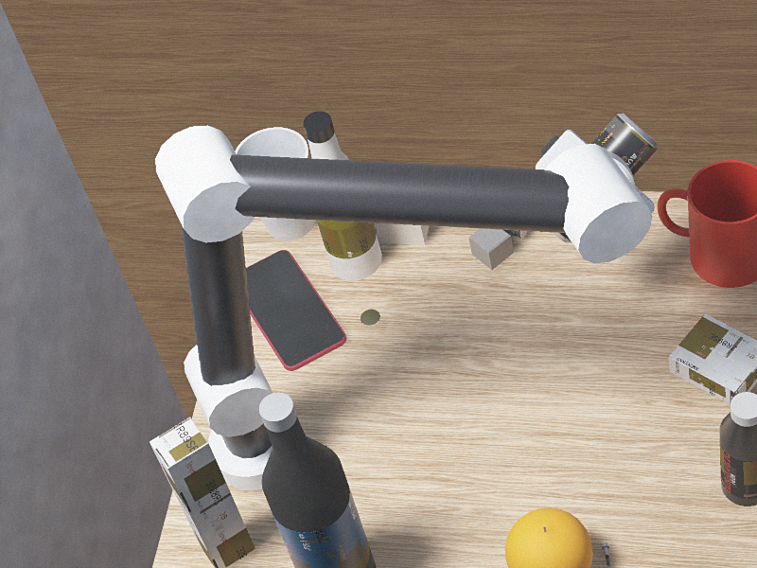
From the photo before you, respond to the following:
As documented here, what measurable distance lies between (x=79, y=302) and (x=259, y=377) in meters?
0.510

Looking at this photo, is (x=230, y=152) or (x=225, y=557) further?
(x=225, y=557)

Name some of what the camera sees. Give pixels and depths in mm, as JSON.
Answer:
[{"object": "coin", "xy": [370, 317], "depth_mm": 1952}, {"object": "phone", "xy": [290, 311], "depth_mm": 1968}]

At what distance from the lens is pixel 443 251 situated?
199.6cm

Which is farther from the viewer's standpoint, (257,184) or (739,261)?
(739,261)

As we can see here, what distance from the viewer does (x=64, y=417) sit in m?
2.146

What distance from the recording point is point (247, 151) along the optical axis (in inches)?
78.88

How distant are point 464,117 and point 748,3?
60.9 centimetres

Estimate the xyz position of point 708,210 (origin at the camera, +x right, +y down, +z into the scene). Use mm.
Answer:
(359, -80, 1921)

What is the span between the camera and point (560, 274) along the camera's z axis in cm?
194.8

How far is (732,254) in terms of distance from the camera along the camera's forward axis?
1854 mm

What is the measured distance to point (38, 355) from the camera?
2.066 meters

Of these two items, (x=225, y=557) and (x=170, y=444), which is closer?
(x=170, y=444)

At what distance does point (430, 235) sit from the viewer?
2014 mm

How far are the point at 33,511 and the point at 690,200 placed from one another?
2.757 ft

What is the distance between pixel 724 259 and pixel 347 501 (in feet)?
1.671

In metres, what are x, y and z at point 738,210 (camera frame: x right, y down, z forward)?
(0.393, -0.080, 1.925)

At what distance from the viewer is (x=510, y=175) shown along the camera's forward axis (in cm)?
150.9
